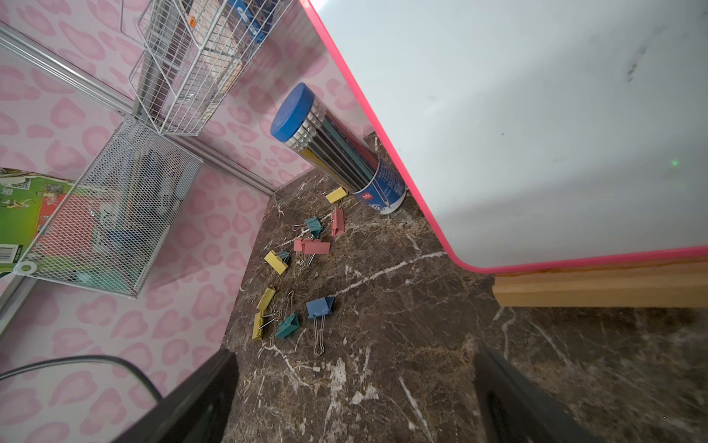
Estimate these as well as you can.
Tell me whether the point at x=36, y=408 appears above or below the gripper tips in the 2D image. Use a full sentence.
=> The point at x=36, y=408 appears below the gripper tips in the 2D image.
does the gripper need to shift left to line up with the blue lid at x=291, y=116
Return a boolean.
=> true
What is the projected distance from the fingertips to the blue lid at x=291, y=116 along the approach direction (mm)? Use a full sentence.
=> Looking down the gripper's axis, the fingertips are behind the blue lid at x=291, y=116 by 223 millimeters.
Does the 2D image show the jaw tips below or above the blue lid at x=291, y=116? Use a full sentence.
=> The jaw tips appear below the blue lid at x=291, y=116 in the 2D image.
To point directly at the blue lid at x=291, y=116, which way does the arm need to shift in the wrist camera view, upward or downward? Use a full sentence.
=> To be aimed dead at the blue lid at x=291, y=116, I should move in my camera view up.
